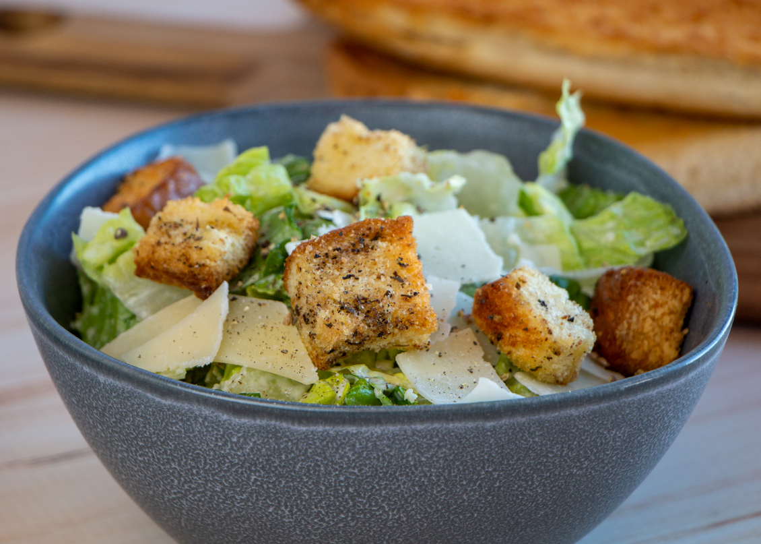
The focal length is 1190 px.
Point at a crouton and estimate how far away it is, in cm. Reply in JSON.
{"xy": [359, 290], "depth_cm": 28.2}
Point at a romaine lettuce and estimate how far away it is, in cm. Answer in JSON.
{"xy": [627, 231], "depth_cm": 32.9}
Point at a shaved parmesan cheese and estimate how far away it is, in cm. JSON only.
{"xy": [448, 368], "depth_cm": 28.1}
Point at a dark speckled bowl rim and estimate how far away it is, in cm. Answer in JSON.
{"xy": [368, 413], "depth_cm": 23.4}
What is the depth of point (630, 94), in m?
0.435
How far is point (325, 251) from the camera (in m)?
0.288
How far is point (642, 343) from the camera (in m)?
0.299
